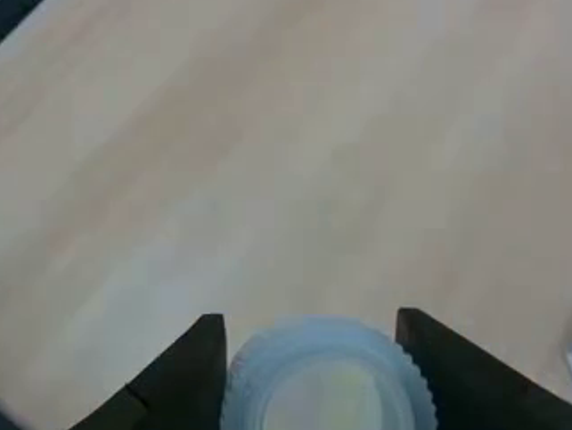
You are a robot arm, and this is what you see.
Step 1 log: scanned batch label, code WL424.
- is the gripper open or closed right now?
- The jaws are apart, with a round object between them.
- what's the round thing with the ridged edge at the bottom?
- looks like a pale plastic cap or lid
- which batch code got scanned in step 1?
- WL424
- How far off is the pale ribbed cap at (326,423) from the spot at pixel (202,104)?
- about 127 millimetres
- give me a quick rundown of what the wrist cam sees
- Two black gripper fingers come in from the bottom edge with a round, pale bluish ridged item between them. Behind that is a blurry, light wood-like surface filling most of the view. There's a dark patch in the top left corner and a bit of something pale at the right edge.
